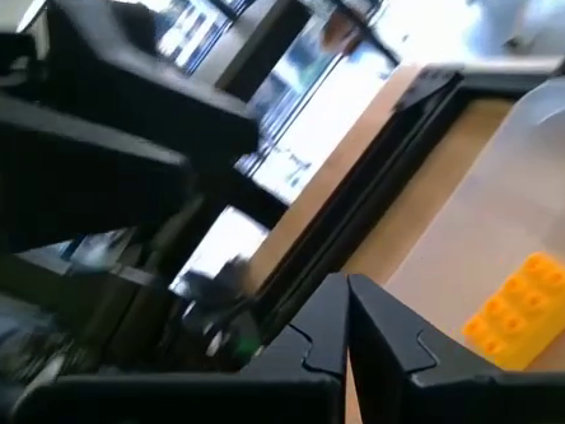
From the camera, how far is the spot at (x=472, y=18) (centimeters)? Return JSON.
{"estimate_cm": 231.8}
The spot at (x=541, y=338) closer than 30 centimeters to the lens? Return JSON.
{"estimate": true}
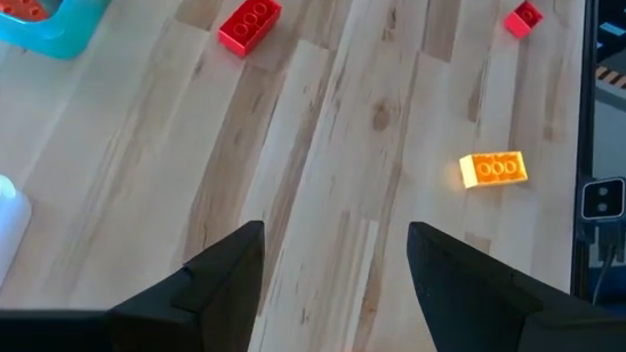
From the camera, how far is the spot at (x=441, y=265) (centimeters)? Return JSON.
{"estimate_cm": 8.6}
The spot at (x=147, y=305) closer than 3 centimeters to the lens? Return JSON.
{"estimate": false}
